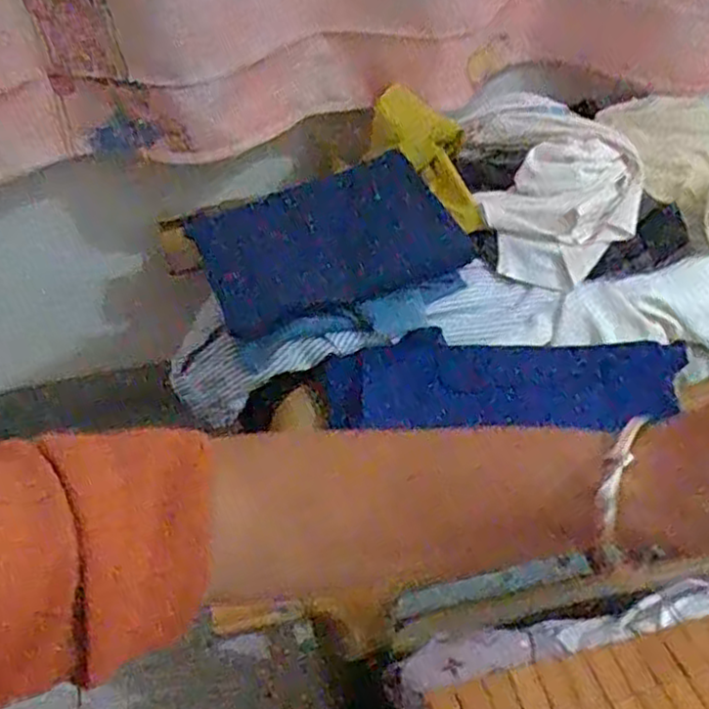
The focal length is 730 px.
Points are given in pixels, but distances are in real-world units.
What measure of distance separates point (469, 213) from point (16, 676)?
613mm

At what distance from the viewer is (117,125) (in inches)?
30.85

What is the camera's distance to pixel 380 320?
2.365 ft

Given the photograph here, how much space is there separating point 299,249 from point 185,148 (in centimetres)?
25.4

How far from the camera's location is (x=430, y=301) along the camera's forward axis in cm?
73.2

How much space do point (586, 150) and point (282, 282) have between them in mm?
347

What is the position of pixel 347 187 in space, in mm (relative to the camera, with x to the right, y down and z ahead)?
(-6, -155, 672)

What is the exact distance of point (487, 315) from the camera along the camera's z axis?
0.74 m

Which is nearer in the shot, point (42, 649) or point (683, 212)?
point (42, 649)

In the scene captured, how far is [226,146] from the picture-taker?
0.86 metres

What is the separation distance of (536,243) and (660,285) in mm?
150

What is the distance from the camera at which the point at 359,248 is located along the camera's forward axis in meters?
0.70

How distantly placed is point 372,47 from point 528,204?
0.40 metres

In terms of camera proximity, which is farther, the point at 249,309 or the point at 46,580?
the point at 249,309

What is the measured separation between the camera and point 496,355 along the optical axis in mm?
758

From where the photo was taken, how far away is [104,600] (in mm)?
279

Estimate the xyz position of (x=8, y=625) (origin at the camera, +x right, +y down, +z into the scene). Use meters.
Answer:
(-0.125, 0.098, 0.267)

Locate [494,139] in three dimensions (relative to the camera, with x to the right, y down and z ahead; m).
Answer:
(0.168, -0.258, 0.868)

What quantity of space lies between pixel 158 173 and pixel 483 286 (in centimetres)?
41.9

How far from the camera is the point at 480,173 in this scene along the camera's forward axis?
891 millimetres

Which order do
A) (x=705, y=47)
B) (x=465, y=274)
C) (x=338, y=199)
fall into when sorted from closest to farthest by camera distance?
(x=338, y=199) < (x=465, y=274) < (x=705, y=47)

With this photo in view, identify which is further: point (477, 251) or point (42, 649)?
point (477, 251)

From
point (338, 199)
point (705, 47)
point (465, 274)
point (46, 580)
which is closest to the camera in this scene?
point (46, 580)
